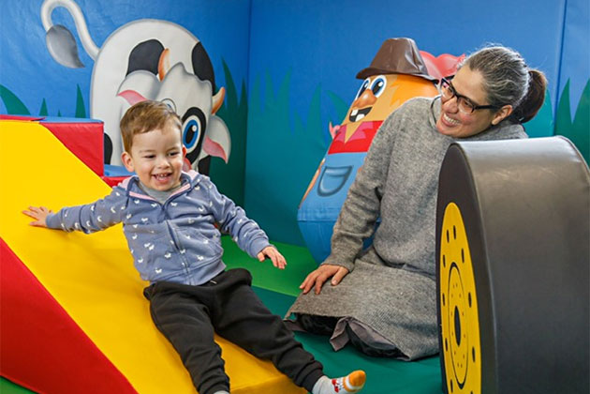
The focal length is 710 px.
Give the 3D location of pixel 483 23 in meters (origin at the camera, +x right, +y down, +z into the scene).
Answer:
(0.85, -0.78, 3.19)

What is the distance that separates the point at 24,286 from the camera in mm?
1721

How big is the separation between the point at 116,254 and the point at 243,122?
2287mm

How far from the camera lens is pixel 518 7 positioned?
3072 mm

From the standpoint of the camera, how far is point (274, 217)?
408cm

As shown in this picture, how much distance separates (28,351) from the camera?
1.73 meters

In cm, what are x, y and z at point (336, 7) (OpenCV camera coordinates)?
(22, -101, 375)

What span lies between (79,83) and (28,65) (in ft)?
0.89

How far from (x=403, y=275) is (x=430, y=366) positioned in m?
0.30

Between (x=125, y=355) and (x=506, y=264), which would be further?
(x=125, y=355)

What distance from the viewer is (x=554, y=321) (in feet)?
4.15

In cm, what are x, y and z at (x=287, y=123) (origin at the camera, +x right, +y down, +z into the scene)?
(-4, -42, 402)

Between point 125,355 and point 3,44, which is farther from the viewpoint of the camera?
point 3,44

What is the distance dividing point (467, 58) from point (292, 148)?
1.94 m

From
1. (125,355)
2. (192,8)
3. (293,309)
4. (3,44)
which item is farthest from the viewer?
(192,8)

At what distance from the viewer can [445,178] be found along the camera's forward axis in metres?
1.64

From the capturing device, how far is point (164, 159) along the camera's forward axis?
1.80 metres

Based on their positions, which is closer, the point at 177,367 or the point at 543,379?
the point at 543,379

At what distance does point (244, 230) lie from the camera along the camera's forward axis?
1873mm

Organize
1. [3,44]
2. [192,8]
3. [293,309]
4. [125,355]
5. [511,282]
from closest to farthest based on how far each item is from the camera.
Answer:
[511,282] < [125,355] < [293,309] < [3,44] < [192,8]

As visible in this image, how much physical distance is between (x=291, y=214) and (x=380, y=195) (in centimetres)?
161

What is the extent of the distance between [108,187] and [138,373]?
82 centimetres

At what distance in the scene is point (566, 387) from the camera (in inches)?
50.0
